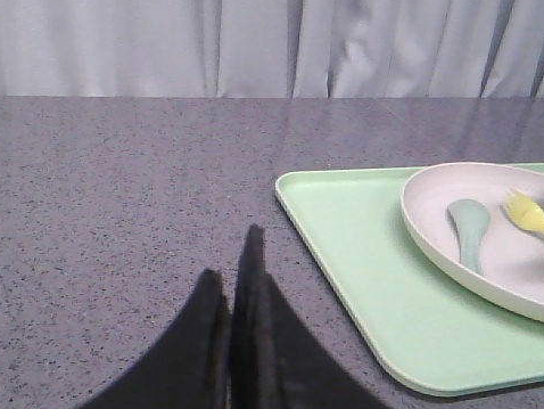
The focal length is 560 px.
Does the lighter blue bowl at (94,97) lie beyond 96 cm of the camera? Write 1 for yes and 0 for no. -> Lighter blue bowl not visible.
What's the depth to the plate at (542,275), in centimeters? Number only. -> 46.4
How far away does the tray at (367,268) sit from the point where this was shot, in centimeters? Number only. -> 44.5
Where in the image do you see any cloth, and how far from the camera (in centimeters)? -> Not found.
